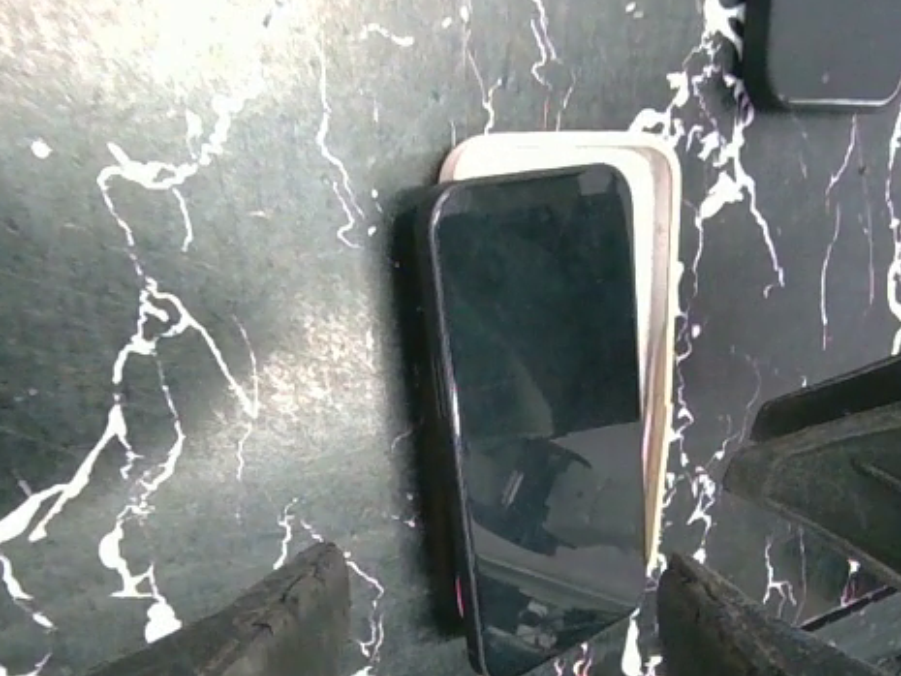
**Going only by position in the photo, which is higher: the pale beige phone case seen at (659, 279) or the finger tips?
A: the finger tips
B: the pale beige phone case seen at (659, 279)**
B: the pale beige phone case seen at (659, 279)

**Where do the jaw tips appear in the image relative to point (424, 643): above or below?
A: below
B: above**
B: above

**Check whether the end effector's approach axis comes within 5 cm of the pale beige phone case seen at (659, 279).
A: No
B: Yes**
A: No

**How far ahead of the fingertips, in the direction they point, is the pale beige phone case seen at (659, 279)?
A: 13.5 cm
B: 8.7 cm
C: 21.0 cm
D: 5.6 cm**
A: 13.5 cm

